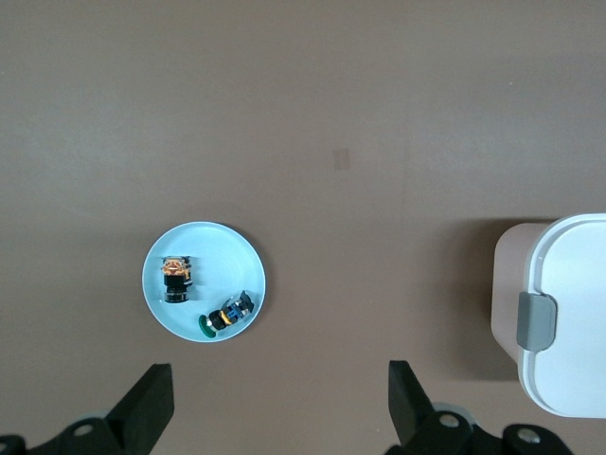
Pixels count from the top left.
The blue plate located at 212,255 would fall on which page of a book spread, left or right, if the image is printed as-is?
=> left
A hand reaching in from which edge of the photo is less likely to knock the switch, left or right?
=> right
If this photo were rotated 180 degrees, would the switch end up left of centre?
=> no
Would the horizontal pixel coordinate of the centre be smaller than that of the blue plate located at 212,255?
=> no
